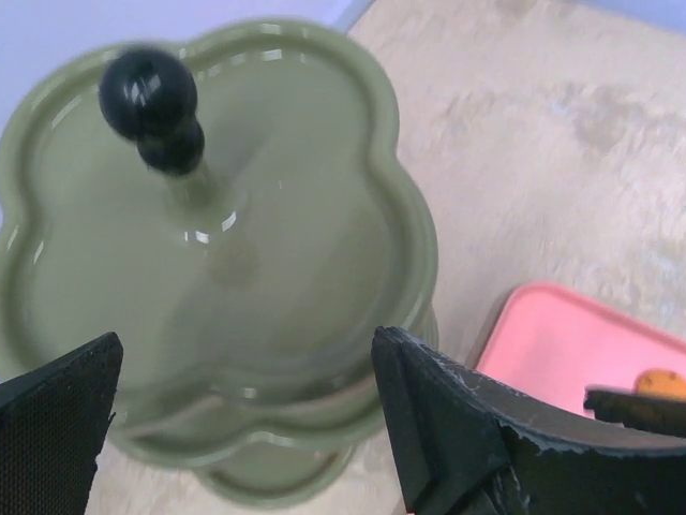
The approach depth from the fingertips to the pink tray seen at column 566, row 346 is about 126 millimeters.
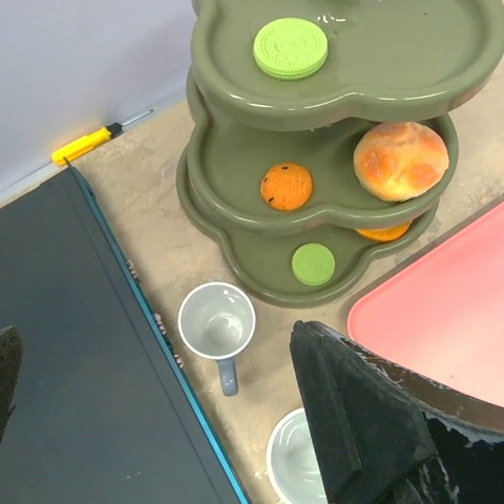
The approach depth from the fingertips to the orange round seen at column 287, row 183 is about 208 millimeters.
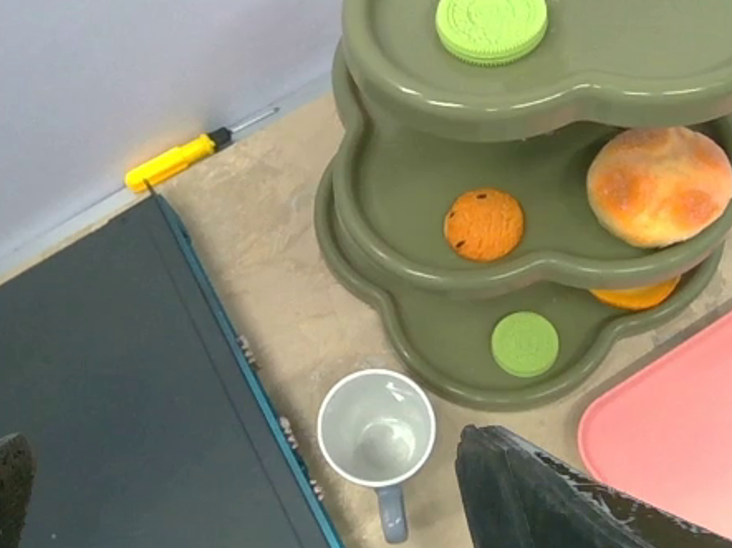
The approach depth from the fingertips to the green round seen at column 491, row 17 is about 203 millimeters.
